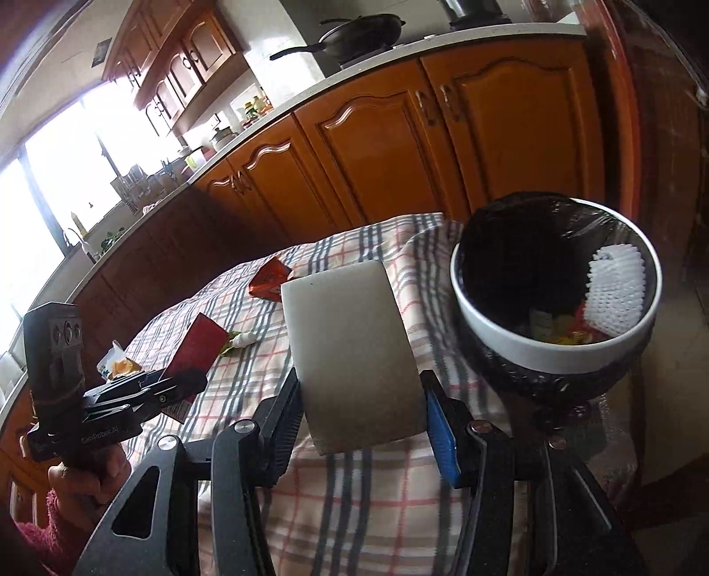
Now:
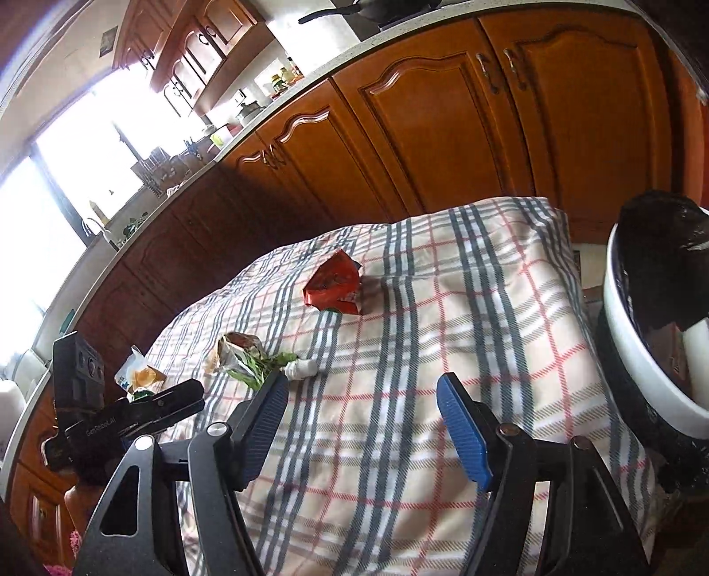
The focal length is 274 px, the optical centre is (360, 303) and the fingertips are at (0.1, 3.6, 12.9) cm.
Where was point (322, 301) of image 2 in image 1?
[260, 291]
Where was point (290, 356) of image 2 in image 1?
[238, 333]
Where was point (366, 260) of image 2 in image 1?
[296, 266]
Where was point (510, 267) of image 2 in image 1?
[388, 263]
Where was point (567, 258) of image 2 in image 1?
[440, 254]
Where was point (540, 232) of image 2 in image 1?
[416, 237]
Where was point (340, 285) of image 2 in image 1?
[273, 282]
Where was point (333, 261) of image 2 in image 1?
[269, 264]
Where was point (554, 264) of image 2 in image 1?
[418, 258]
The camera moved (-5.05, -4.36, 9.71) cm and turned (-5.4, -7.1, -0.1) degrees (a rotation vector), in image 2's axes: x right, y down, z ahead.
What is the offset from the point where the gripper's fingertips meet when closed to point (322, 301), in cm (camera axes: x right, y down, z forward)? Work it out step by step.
Match in image 1: (260, 291)
Lens distortion: small
With the camera's turn undone = (260, 291) rotated by (5.4, 7.1, 0.1) degrees = (296, 266)
Disparity in y = 266 − 301 = -35 px
Pixels from centre = 266 − 303 = -37 px
Depth = (focal length × move down − pixels from centre × move ahead) / disparity = (274 × (-4.36) − (-37) × 9.71) / (-35) = (-1194.64 − (-359.27)) / (-35) = -835.37 / (-35) = 23.9 cm
Right of the camera = (x − centre x) × depth / focal length = (322 − 360) × 23.9 / 274 = -3.3 cm
Down from the camera = (y − centre y) × depth / focal length = (301 − 303) × 23.9 / 274 = -0.2 cm
Offset = (right, down, depth) − fingertips = (-3.3, -0.2, 23.9) − (0.1, 3.6, 12.9) = (-3.4, -3.8, 11.0) cm
Would the fingertips close on that exact spot? no
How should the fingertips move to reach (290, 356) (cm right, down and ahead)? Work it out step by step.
Match in image 1: (238, 333)
Lens distortion: small
With the camera's turn undone = (238, 333) rotated by (5.4, 7.1, 0.1) degrees = (277, 306)
Disparity in y = 306 − 356 = -50 px
Pixels from centre = 306 − 303 = 3 px
Depth = (focal length × move down − pixels from centre × move ahead) / disparity = (274 × (-4.36) − 3 × 9.71) / (-50) = (-1194.64 − 29.13) / (-50) = -1223.77 / (-50) = 24.5 cm
Right of the camera ≈ -6.5 cm
Down from the camera ≈ 4.9 cm
Offset = (right, down, depth) − fingertips = (-6.5, 4.9, 24.5) − (0.1, 3.6, 12.9) = (-6.6, 1.3, 11.6) cm
Would the fingertips close on that exact spot? no
